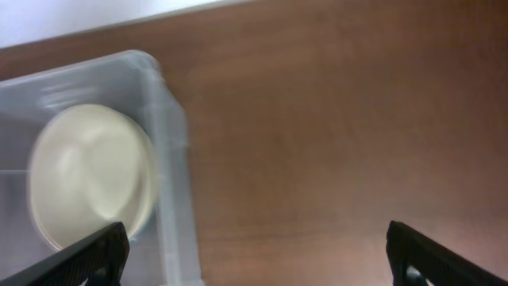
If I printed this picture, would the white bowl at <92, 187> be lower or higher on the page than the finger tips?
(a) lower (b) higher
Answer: (b)
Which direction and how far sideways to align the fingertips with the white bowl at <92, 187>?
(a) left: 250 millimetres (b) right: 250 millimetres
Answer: (a)
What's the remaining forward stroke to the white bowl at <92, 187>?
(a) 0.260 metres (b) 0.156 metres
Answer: (a)
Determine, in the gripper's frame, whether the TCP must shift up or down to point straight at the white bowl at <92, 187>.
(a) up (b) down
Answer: (b)
